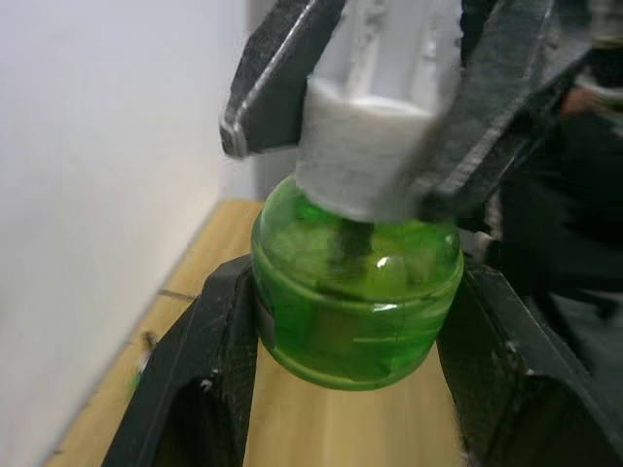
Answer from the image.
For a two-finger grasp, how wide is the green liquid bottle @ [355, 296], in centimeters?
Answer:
3.6
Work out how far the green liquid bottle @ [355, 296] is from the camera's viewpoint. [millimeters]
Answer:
61
